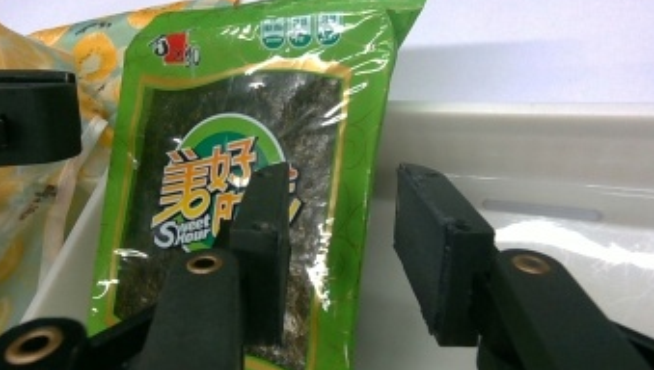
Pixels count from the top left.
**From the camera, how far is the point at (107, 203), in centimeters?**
15.6 cm.

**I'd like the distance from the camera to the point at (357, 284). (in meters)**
0.116 m.

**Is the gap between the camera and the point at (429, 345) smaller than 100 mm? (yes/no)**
No.

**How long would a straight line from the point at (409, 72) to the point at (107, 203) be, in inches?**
5.6 in.

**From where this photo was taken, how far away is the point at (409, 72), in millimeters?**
195 mm.

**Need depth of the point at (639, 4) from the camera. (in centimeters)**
17.4 cm.

